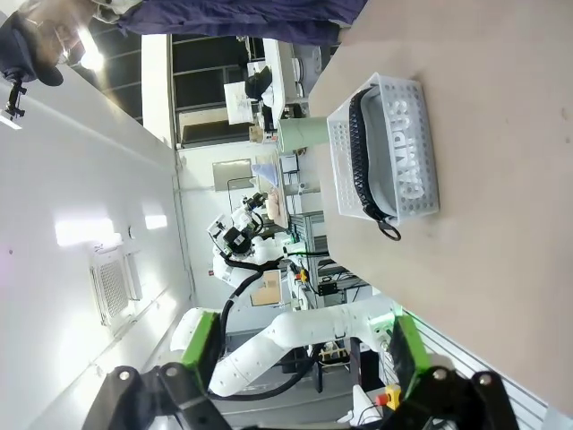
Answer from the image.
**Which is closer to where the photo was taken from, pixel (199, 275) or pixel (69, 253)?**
Pixel (69, 253).

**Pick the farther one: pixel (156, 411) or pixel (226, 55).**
Pixel (226, 55).

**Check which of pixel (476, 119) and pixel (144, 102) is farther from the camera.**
Pixel (144, 102).

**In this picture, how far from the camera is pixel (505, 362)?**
33 cm.

